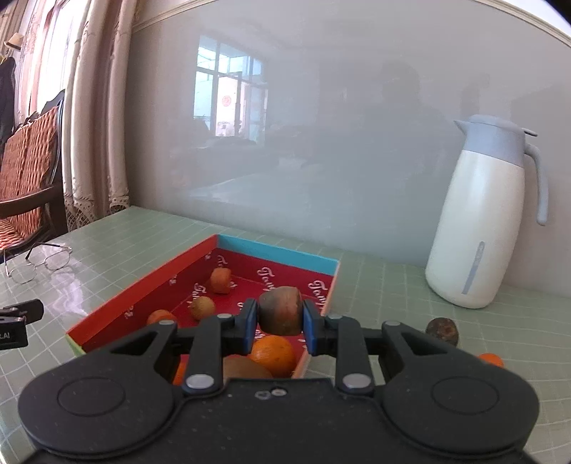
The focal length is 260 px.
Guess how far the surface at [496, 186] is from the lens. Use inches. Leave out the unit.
10.0
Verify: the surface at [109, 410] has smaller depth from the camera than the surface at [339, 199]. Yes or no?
yes
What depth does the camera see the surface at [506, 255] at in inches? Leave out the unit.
10.8
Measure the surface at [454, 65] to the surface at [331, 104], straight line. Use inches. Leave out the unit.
9.7
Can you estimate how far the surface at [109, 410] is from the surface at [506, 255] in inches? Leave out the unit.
16.8
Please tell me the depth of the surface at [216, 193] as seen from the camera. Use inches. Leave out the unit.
22.8
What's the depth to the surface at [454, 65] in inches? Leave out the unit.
12.0
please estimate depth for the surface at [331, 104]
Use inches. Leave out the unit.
16.6
